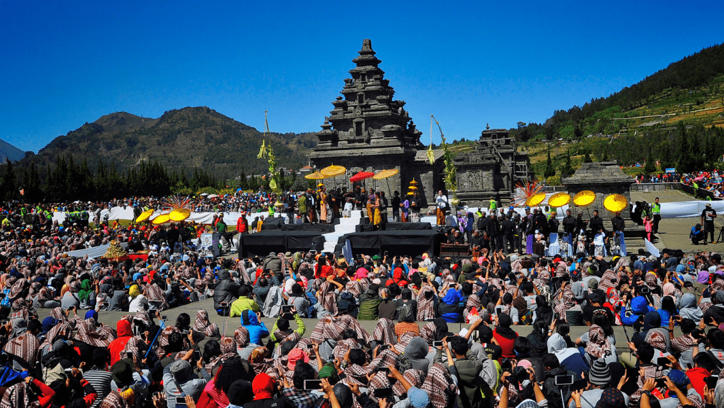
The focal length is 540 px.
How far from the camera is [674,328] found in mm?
9883

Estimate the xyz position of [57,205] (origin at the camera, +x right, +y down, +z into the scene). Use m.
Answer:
(-29.57, 0.17, 52.28)

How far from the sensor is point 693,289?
12.3 m

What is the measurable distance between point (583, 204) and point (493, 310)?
11.2 meters

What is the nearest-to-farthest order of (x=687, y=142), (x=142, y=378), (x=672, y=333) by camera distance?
(x=142, y=378) → (x=672, y=333) → (x=687, y=142)

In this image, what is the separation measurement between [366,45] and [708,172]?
1386 inches

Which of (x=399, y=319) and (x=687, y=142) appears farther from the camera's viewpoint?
(x=687, y=142)

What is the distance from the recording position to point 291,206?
2791cm

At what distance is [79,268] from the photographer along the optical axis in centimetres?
1783

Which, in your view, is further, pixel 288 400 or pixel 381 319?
pixel 381 319

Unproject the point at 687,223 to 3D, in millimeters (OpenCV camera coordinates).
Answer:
(15626, 928, 25844)

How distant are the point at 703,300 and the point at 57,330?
11588 mm

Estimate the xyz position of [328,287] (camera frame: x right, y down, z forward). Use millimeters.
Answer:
(-781, 1942, 12422)

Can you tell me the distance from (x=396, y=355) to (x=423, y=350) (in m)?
0.41

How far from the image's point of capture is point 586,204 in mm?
20156

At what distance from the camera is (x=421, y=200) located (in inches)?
1471

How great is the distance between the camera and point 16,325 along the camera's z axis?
9.85m

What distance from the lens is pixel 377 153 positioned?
35250 millimetres

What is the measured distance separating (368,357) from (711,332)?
15.2 feet

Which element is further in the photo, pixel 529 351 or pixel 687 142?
pixel 687 142

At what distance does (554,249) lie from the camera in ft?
63.7

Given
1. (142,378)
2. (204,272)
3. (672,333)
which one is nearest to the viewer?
(142,378)

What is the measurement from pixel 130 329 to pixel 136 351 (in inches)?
45.0
